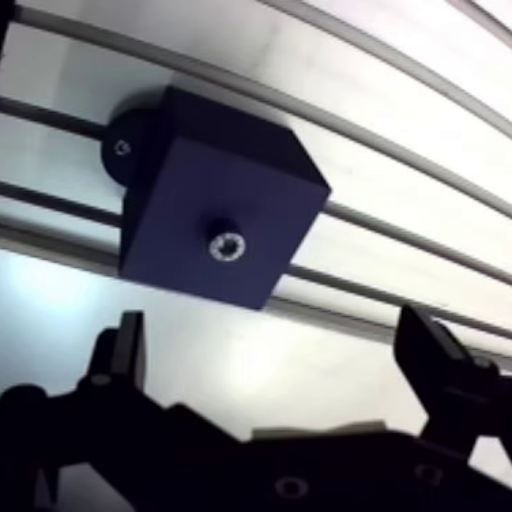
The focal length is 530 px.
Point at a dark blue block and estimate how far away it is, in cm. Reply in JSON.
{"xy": [213, 204], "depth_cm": 22.3}
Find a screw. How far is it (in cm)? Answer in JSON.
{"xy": [121, 147], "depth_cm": 26.7}
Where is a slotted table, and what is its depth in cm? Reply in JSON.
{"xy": [450, 177], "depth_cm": 30.9}
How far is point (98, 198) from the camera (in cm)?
29.5
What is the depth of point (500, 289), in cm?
36.6
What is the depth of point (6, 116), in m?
0.260
